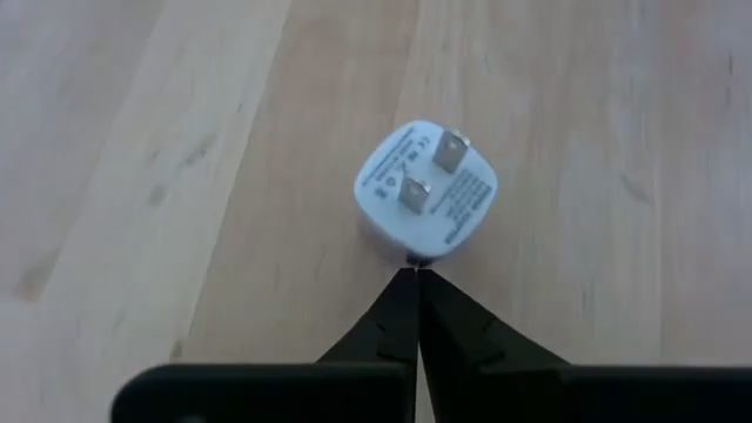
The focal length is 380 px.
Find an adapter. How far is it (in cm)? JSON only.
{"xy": [427, 183], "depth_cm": 9.1}
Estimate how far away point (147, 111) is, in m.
0.13
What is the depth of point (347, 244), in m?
0.12
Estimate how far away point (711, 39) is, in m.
0.14
